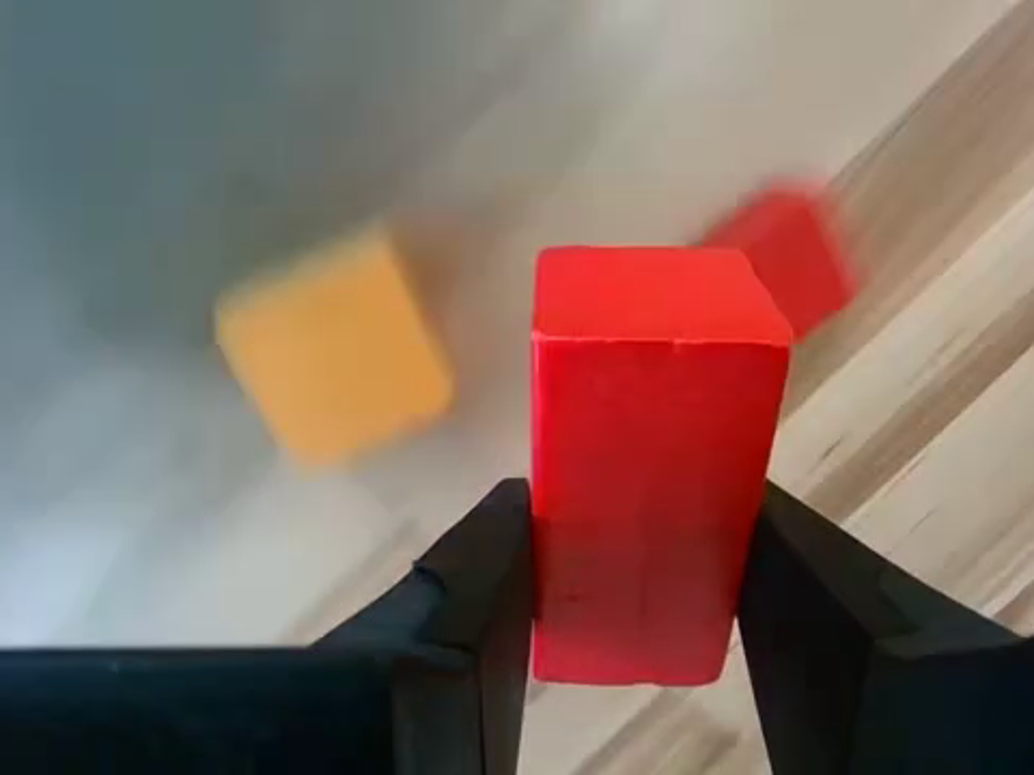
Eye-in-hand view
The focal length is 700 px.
Q: Is the red bar block more than 5 centimetres wide, edge to edge? Return JSON.
A: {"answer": false}
Q: If you measured straight from the orange cube at (334, 343) to the red bar block at (653, 466) with a ruler, what would you get in cm? Return JSON.
A: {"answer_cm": 5.7}
Q: What is the real-world size of the red bar block at its longest in cm? Return JSON.
A: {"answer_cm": 6.3}
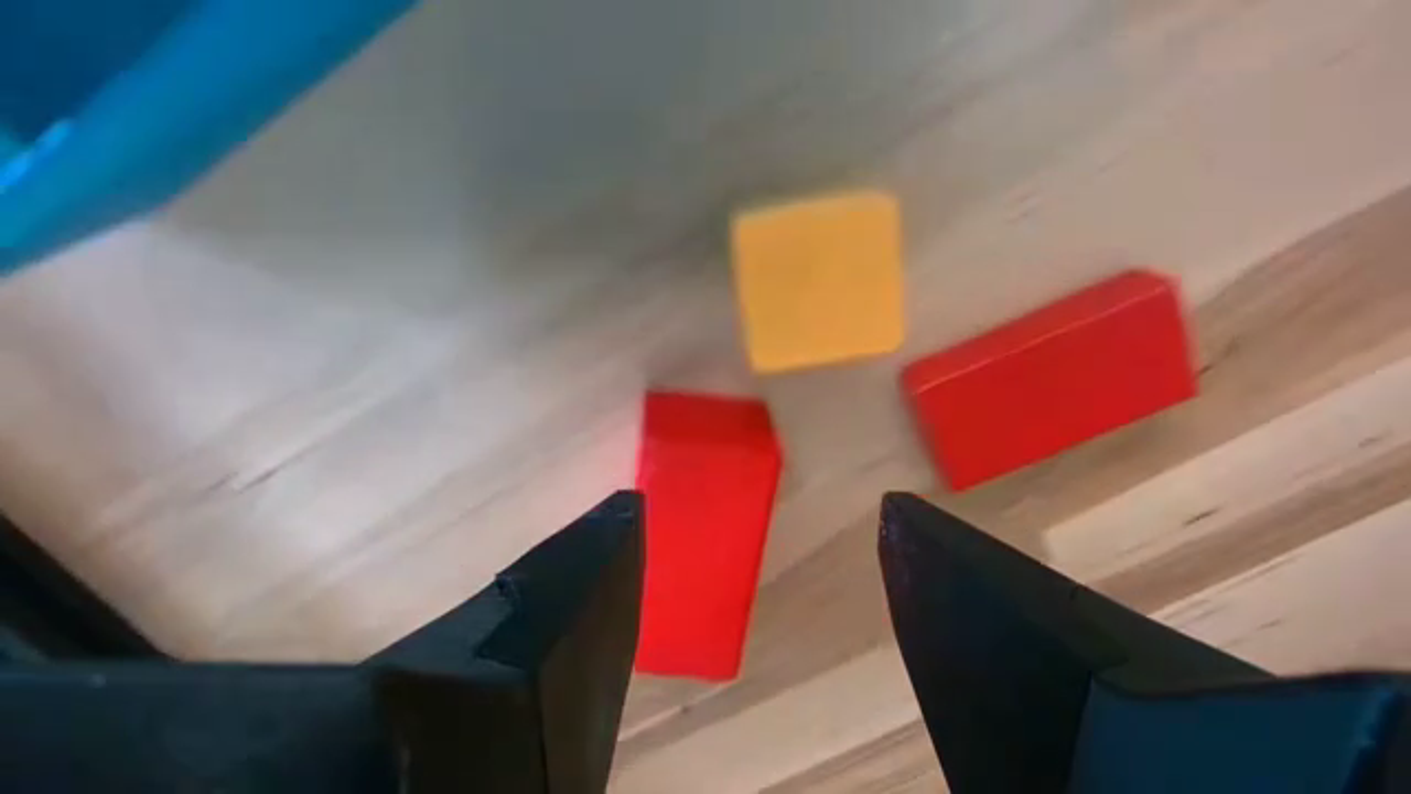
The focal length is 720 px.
Q: Is the orange cube more than 7 centimetres wide, edge to edge? Return JSON.
A: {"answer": false}
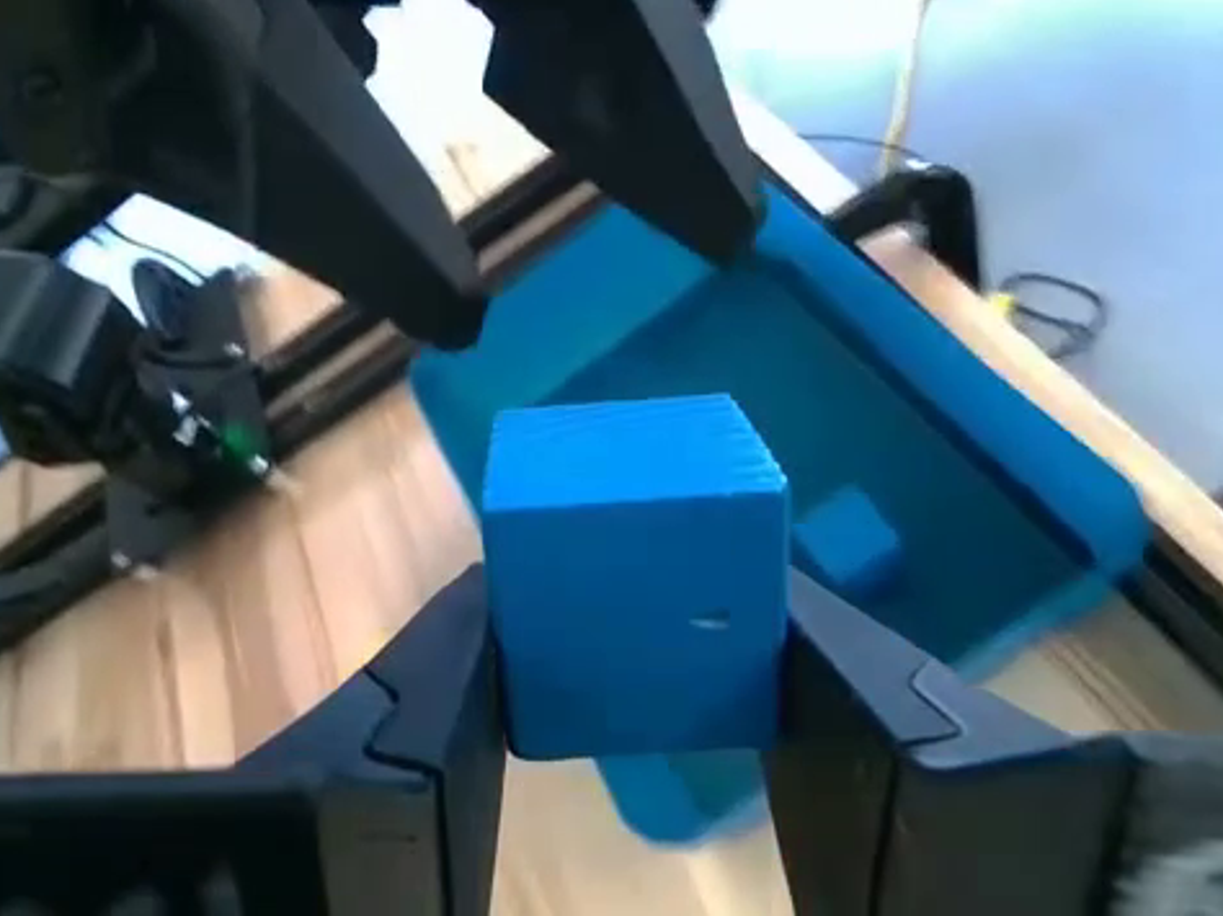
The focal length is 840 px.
Q: Is the blue cube block more than 1 centimetre wide, edge to edge? Return JSON.
A: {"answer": true}
